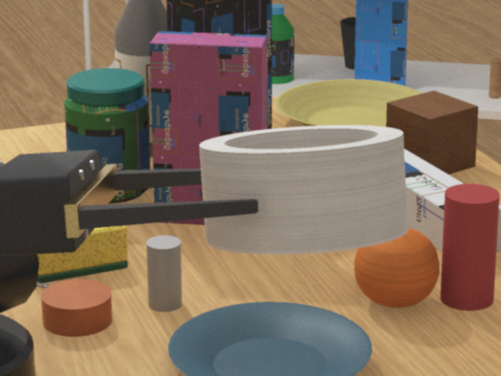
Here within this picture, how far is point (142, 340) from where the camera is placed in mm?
1155

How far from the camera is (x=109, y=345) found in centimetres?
114.7

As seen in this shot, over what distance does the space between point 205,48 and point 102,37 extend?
114.91 inches

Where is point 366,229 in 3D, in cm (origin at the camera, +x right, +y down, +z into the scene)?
(5.5, 2.0, 75.3)

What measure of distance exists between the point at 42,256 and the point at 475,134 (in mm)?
445

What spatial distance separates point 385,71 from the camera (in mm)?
2943

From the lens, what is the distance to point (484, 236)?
1177mm

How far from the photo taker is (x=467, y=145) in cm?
146.5

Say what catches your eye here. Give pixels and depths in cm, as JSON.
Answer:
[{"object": "cylinder", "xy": [164, 273], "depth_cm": 118.7}]

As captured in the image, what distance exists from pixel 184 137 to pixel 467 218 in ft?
0.89

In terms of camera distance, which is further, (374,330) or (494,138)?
(494,138)

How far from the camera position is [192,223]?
1.35 m

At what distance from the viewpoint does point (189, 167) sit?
1.33 meters

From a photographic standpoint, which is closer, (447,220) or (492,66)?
(447,220)

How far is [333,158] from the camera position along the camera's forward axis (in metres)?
0.74

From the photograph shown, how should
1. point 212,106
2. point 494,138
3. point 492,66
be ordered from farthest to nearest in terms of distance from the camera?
point 494,138 → point 492,66 → point 212,106

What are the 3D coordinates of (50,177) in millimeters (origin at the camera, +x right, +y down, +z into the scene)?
(-94, -5, 752)
